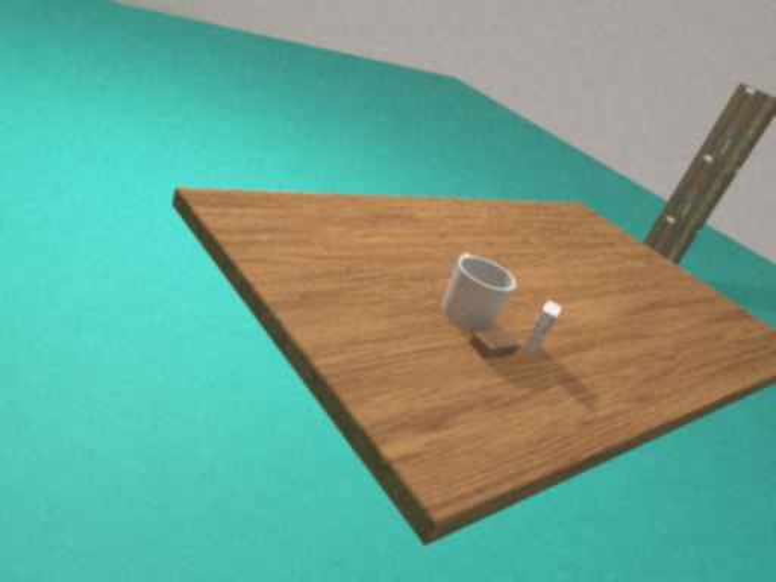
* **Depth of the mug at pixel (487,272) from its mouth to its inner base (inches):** 2 in
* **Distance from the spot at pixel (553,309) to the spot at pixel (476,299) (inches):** 4 in
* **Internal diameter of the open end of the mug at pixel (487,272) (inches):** 3 in
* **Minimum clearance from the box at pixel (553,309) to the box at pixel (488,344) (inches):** 1 in
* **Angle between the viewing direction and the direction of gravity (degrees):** 62°
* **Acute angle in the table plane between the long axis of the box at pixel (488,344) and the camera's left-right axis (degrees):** 33°
